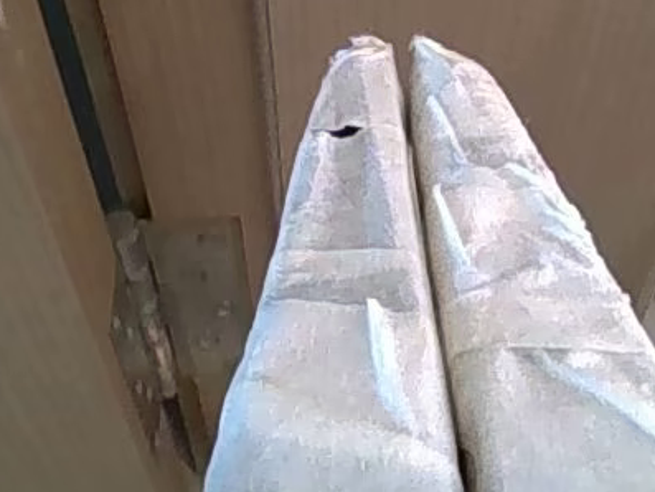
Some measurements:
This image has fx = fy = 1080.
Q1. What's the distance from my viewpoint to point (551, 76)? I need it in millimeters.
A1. 405 millimeters

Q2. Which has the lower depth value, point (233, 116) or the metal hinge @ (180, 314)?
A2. Point (233, 116)

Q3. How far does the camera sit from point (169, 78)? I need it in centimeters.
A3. 41.6 centimeters

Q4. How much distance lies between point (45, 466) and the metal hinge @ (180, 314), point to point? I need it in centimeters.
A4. 9.9 centimeters

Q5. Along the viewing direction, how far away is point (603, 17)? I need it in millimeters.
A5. 379 millimeters

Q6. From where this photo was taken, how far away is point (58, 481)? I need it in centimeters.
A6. 55.6 centimeters

